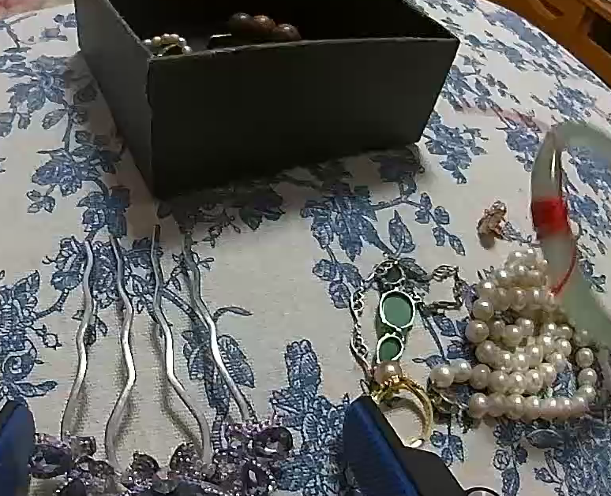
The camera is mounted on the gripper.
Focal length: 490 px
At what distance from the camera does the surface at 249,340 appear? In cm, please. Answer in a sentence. Measured from the camera, the surface at 249,340 is 13.9 cm away.
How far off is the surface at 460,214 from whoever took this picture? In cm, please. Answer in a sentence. Relative to the camera, the surface at 460,214 sits at a depth of 19.8 cm.
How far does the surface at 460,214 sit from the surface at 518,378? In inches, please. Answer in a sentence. A string stretched from the surface at 518,378 to the surface at 460,214 would measure 3.1 in.
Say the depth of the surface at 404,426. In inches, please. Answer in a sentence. From the lens, the surface at 404,426 is about 5.3 in away.
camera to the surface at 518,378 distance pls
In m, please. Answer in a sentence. The surface at 518,378 sits 0.144 m from the camera.
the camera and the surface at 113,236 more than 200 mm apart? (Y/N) N.
